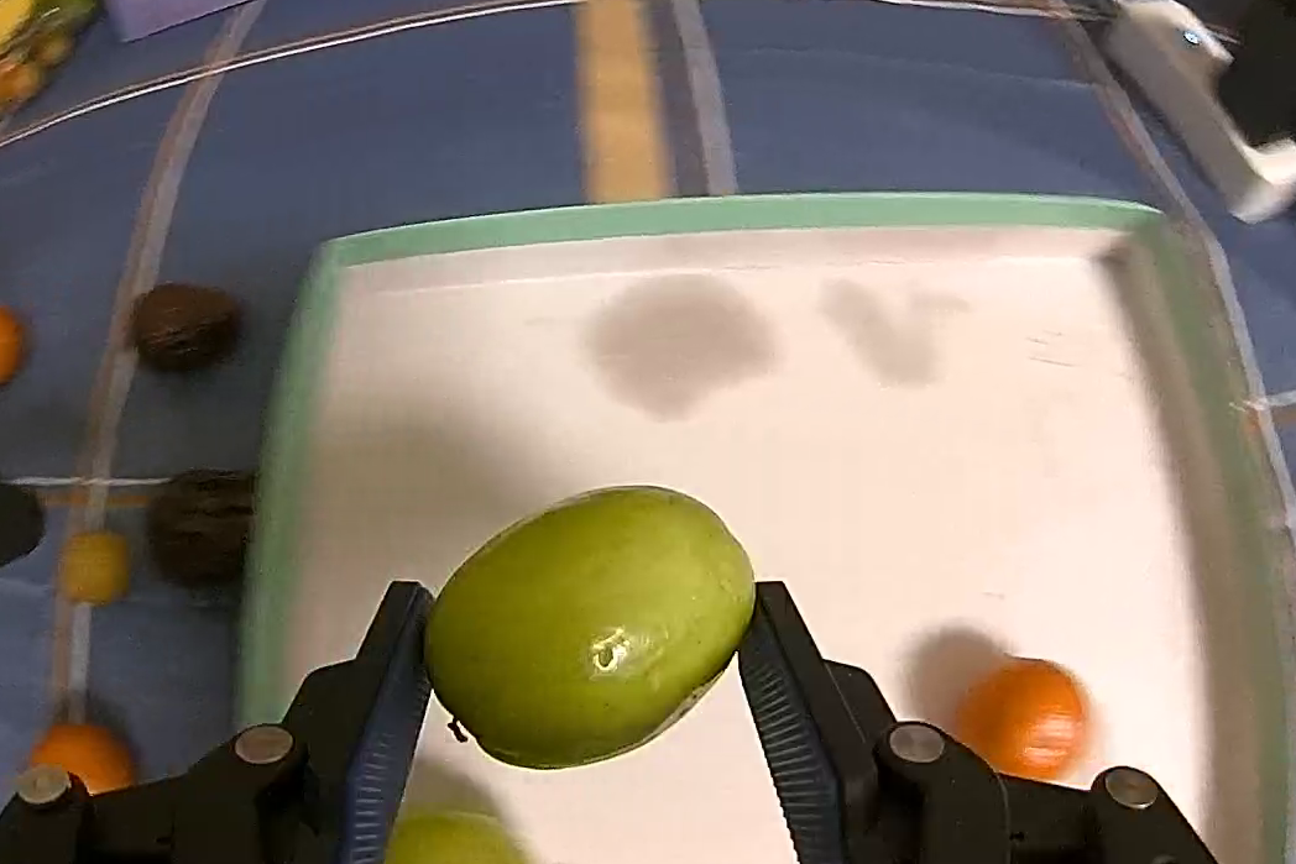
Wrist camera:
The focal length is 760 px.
Operator: Could a parallel gripper set to 0.073 meters close around the green fruit @ (594, 618)? Answer yes or no.
Robot: Yes.
Operator: From this vantage point, how far off is the white tray (m)?
Robot: 0.213
Operator: Now determine: the green fruit @ (594, 618) or the small orange fruit @ (1019, 720), which is farther from the camera?
Robot: small orange fruit
